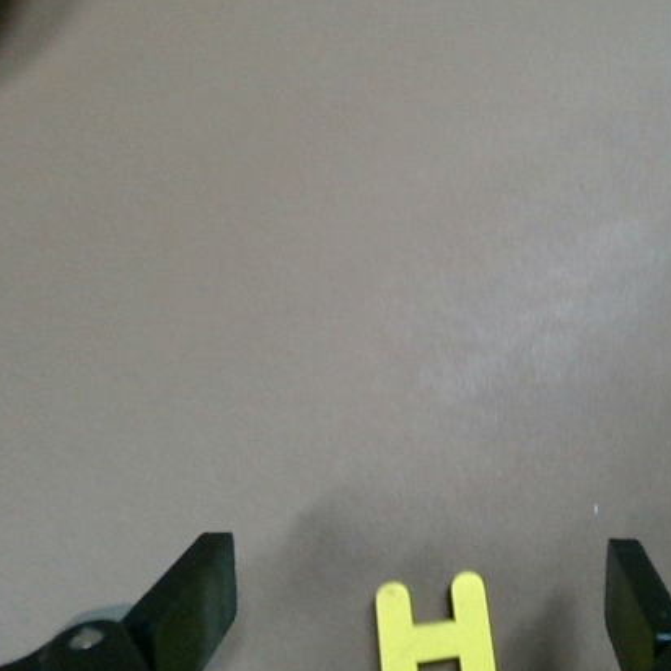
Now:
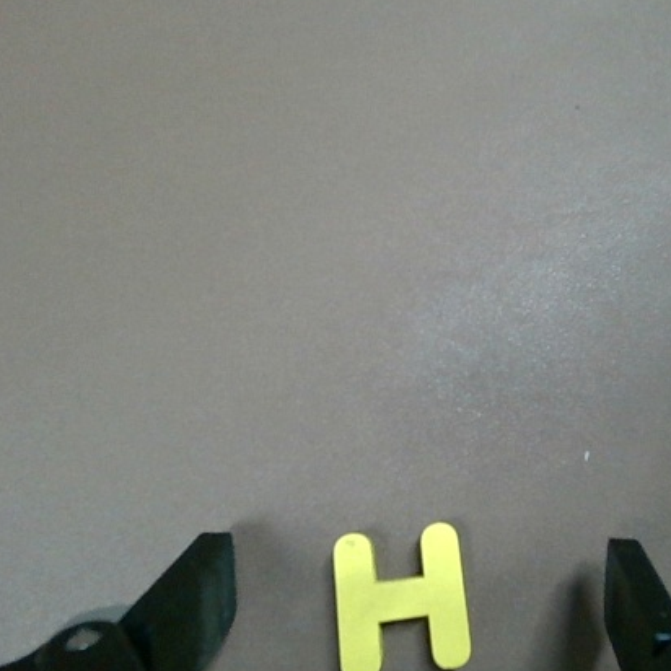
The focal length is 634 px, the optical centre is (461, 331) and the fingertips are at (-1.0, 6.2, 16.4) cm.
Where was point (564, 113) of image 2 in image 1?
[570, 194]
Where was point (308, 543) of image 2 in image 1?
[350, 587]
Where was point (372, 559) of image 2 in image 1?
[409, 605]
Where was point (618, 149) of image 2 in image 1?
[620, 226]
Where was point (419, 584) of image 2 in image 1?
[451, 627]
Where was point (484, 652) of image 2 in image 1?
out of view
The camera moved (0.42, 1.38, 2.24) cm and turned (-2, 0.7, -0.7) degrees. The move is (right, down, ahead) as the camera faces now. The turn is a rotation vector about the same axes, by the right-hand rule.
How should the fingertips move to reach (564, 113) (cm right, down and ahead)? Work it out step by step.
Same point in image 1: (570, 194)
Lens distortion: small
With the camera's turn undone = (570, 194) rotated by (2, -0.7, 0.7) degrees = (565, 172)
Parallax in y = 172 − 113 = 59 px
Pixels from centre = 172 − 331 = -159 px
Depth = (focal length × move down − pixels from centre × move ahead) / parallax = (634 × 1.38 − (-159) × 2.24) / 59 = (874.92 − (-356.16)) / 59 = 1231.08 / 59 = 20.9 cm
Right of the camera = (x − centre x) × depth / focal length = (564 − 461) × 20.9 / 634 = 3.4 cm
Down from the camera = (y − centre y) × depth / focal length = (113 − 331) × 20.9 / 634 = -7.2 cm
From the fingertips = (right, down, depth) − fingertips = (3.4, -7.2, 20.9) − (-1.0, 6.2, 16.4) = (4.4, -13.4, 4.5) cm
Between the fingers? no
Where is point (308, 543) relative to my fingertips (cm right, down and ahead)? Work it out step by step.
Same point in image 1: (350, 587)
Lens distortion: small
With the camera's turn undone = (350, 587) rotated by (2, -0.7, 0.7) degrees = (341, 561)
Parallax in x = 341 − 308 = 33 px
Pixels from centre = 341 − 461 = -120 px
Depth = (focal length × move right − pixels from centre × move ahead) / parallax = (634 × 0.42 − (-120) × 2.24) / 33 = (266.28 − (-268.8)) / 33 = 535.08 / 33 = 16.2 cm
Right of the camera = (x − centre x) × depth / focal length = (308 − 461) × 16.2 / 634 = -3.9 cm
Down from the camera = (y − centre y) × depth / focal length = (543 − 331) × 16.2 / 634 = 5.4 cm
From the fingertips = (right, down, depth) − fingertips = (-3.9, 5.4, 16.2) − (-1.0, 6.2, 16.4) = (-2.9, -0.8, -0.2) cm
Between the fingers? maybe
